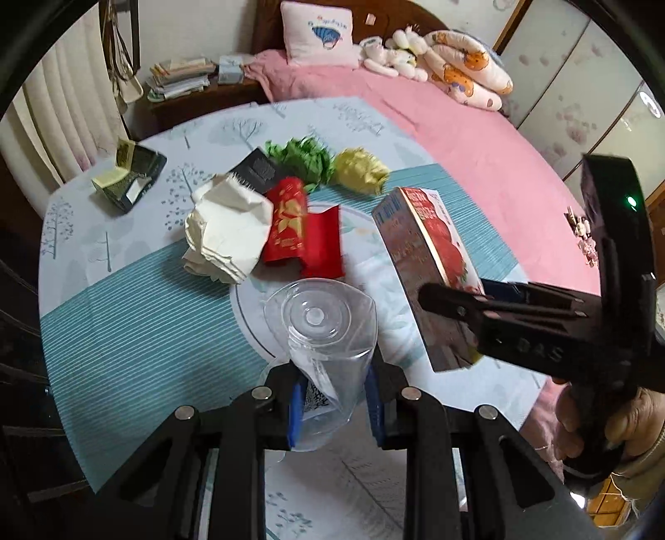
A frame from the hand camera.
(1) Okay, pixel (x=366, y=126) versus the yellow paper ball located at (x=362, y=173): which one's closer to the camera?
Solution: The yellow paper ball located at (x=362, y=173), it seems.
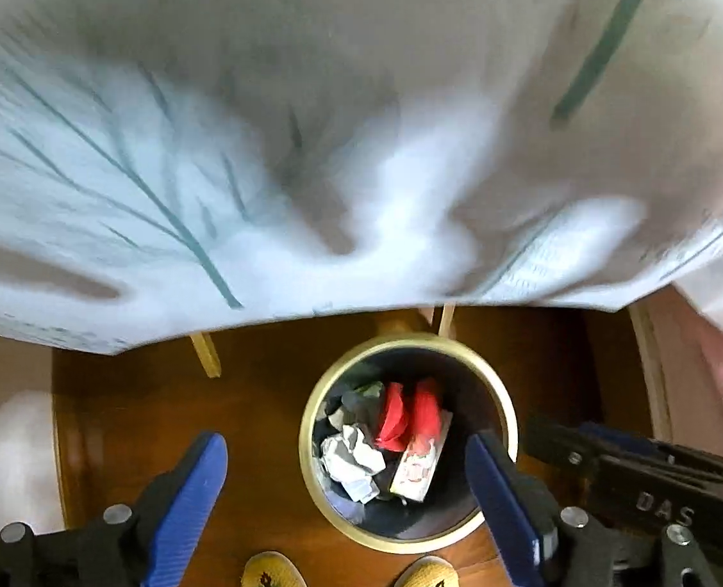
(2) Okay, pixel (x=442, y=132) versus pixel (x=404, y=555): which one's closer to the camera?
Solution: Pixel (x=442, y=132), it seems.
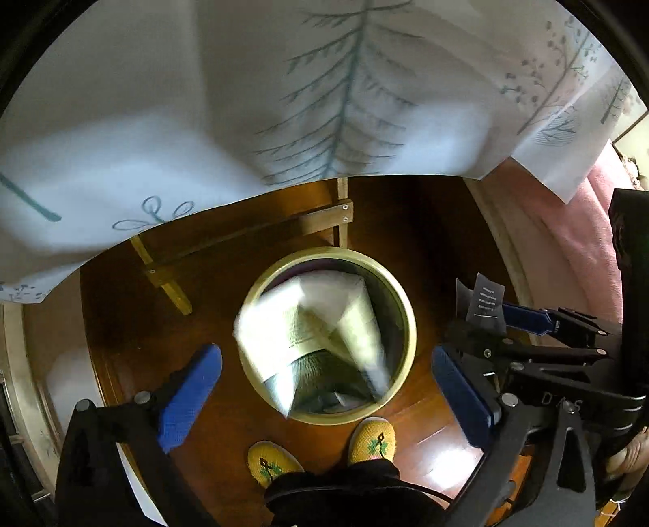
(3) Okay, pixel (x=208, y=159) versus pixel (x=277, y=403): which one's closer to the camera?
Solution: Pixel (x=208, y=159), it seems.
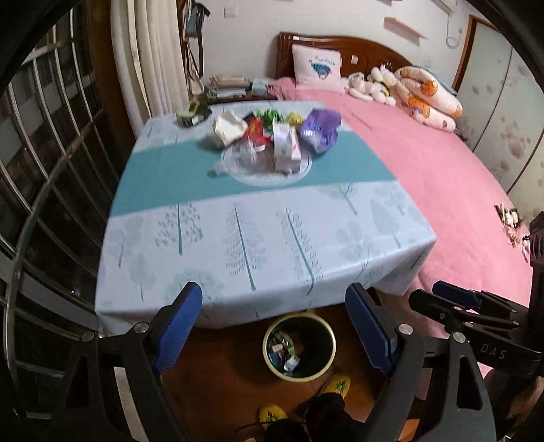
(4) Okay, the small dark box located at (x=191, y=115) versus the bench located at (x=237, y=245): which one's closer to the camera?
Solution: The bench, it seems.
